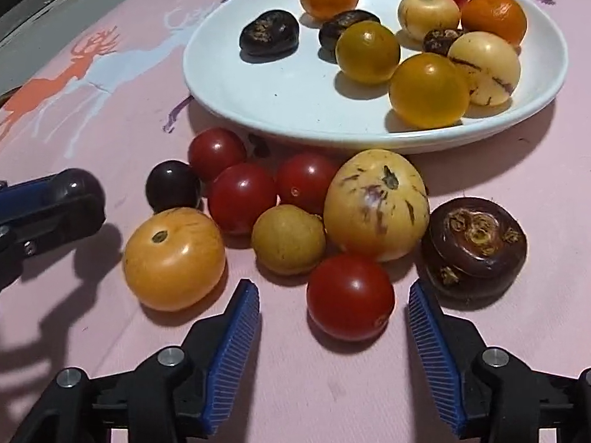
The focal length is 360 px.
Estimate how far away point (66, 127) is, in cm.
23.6
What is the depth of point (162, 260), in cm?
12.2
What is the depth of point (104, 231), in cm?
16.8
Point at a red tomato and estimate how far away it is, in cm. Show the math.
Location: (351, 296)
Opposite edges: (306, 289), (393, 306)
Apparent size = √((393 - 306)² + (306 - 289)²) = 89 px
Actual size ≈ 3.0 cm
Depth = focal length × actual size / apparent size = 360 × 3.0 / 89 = 12.1 cm
